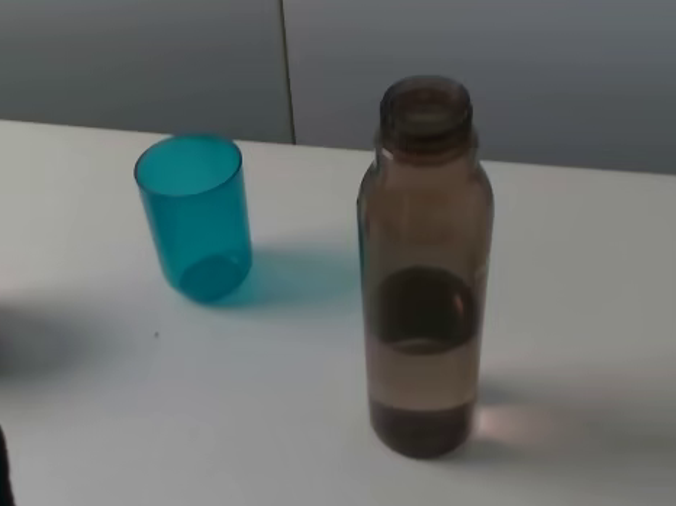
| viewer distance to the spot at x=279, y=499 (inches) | 19.8 |
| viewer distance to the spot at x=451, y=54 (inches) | 31.3 |
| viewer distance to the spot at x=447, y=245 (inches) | 15.9 |
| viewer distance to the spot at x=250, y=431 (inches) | 21.1 |
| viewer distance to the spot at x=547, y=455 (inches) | 20.4 |
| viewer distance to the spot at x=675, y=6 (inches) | 28.2 |
